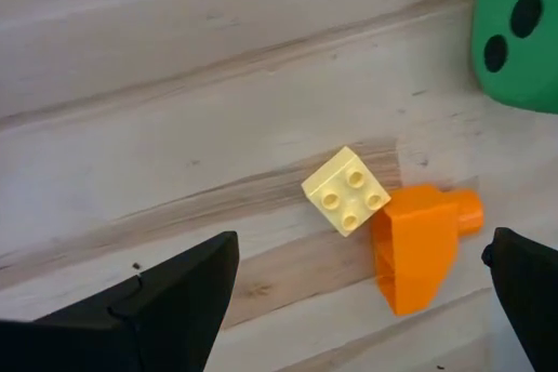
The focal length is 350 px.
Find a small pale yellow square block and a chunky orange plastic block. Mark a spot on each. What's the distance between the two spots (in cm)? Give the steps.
Small pale yellow square block: pixel (345, 190), depth ≈ 17.0 cm
Chunky orange plastic block: pixel (415, 244), depth ≈ 17.7 cm
Gap across the image ≈ 4.5 cm
Depth gap = 17.7 - 17.0 = 0.7 cm
Straight-line distance = sqrt(gap across the image^2 + depth gap^2) = sqrt(4.5^2 + 0.7^2) = 4.6 cm
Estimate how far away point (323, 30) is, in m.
0.162
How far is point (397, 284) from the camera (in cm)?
18.4
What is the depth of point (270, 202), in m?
0.185
